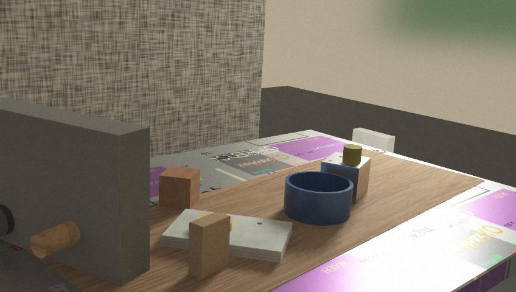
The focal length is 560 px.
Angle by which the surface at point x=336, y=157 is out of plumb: 90°
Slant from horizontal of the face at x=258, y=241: 0°
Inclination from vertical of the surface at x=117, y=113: 0°
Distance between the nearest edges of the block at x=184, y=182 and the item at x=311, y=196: 11.7 centimetres
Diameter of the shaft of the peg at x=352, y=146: 2.6 centimetres
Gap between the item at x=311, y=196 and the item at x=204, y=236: 15.0 centimetres
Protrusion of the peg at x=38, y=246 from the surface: 4.0 centimetres
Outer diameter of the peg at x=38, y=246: 2.3 centimetres
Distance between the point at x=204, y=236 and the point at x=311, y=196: 19.1 centimetres
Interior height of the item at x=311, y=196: 4.0 centimetres
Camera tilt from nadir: 75°
